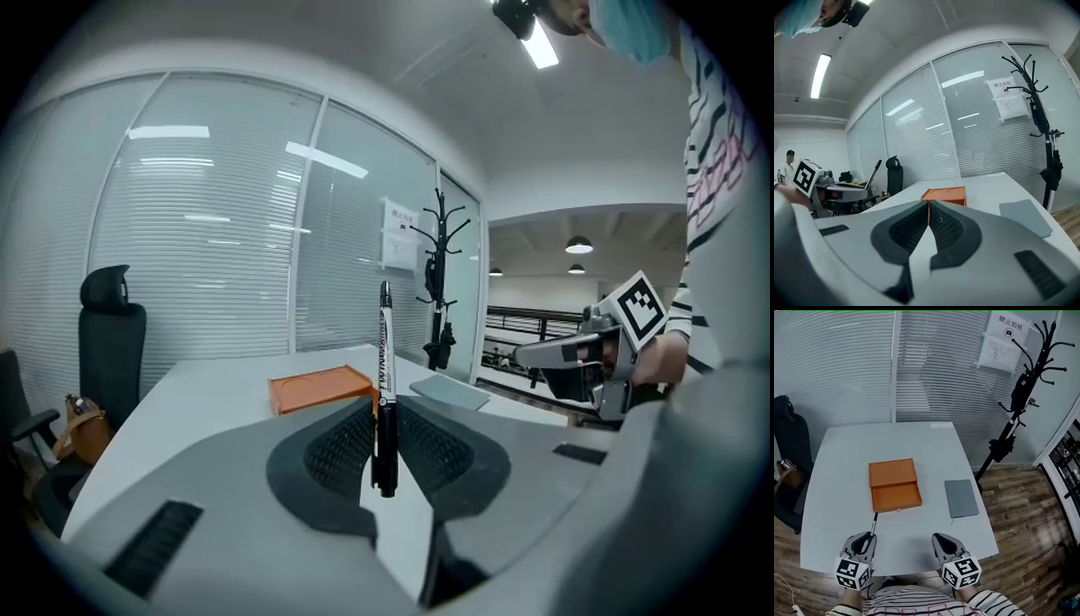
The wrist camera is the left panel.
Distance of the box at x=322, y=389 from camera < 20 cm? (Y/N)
N

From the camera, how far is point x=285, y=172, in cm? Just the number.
75.2

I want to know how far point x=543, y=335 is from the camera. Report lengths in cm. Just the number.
170.2

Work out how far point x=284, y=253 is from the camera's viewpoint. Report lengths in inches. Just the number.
31.9

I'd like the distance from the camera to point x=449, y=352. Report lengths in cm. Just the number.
107.3

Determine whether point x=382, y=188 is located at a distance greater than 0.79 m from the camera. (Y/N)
Y

